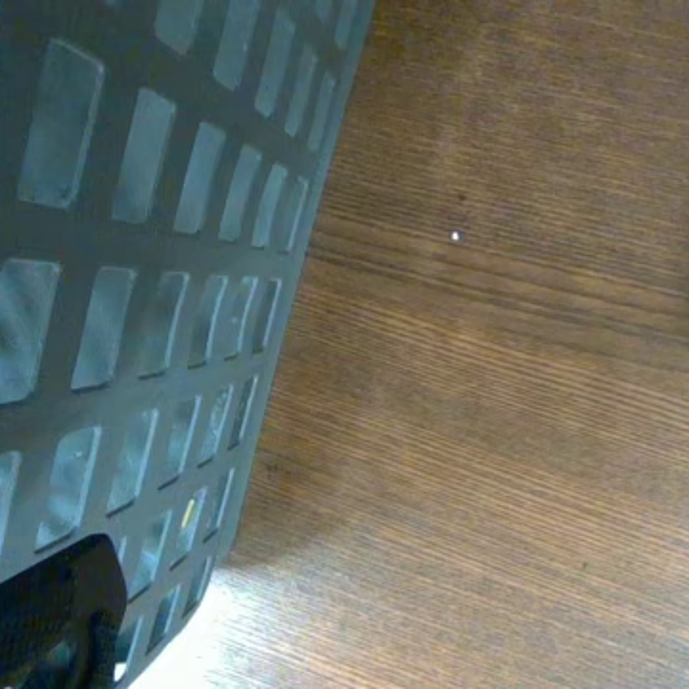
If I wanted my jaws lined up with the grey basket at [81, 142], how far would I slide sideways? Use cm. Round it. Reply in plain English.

Seen from the wrist camera, the grey basket at [81, 142] is offset from the fingertips by 6 centimetres left.

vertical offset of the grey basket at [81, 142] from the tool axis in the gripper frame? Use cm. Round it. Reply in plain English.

The gripper's vertical error to the grey basket at [81, 142], expressed in its own frame, is 6 centimetres up.

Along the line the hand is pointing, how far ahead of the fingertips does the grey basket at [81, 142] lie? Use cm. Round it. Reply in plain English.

The fingertips would draw even with the grey basket at [81, 142] after a forward move of 5 centimetres.

